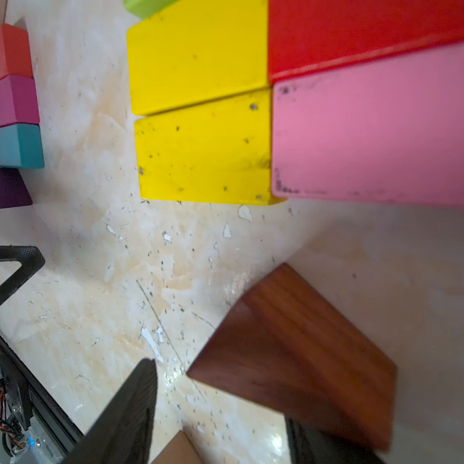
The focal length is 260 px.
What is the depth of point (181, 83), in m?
0.090
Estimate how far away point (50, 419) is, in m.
0.297
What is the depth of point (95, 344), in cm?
19.6
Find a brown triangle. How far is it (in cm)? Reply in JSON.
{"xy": [286, 355], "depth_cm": 6.4}
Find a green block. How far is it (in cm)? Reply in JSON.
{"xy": [18, 149], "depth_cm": 18.7}
